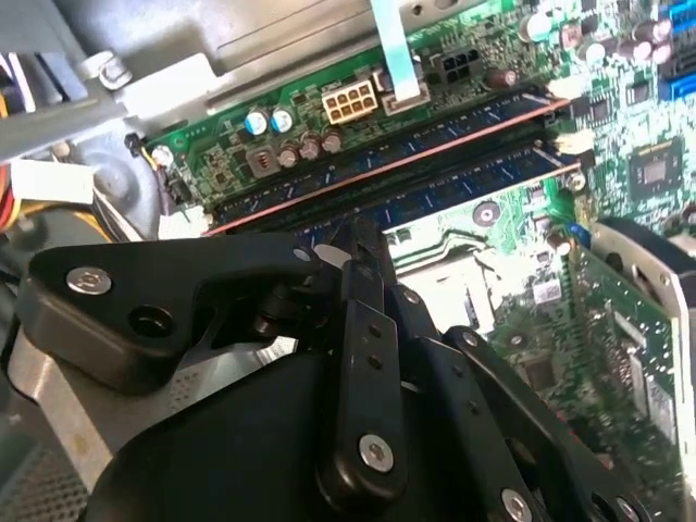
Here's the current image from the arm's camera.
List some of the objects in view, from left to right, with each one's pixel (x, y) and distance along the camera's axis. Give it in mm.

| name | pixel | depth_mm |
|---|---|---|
| white cable connector | [193, 222] | 191 |
| light blue ribbon cable | [389, 25] | 141 |
| blue RAM module | [454, 187] | 164 |
| blue RAM module | [506, 111] | 149 |
| white cable connector | [572, 87] | 148 |
| white cable connector | [581, 141] | 158 |
| green computer motherboard | [596, 348] | 204 |
| green expansion card | [630, 342] | 165 |

